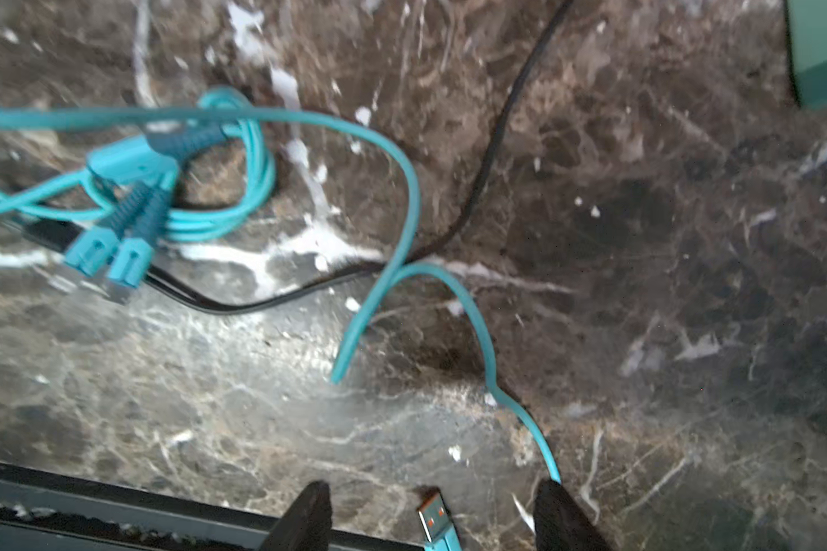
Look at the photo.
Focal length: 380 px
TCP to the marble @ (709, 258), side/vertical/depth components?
11.4 centimetres right, 2.7 centimetres up, 8.2 centimetres forward
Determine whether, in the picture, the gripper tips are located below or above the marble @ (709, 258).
below
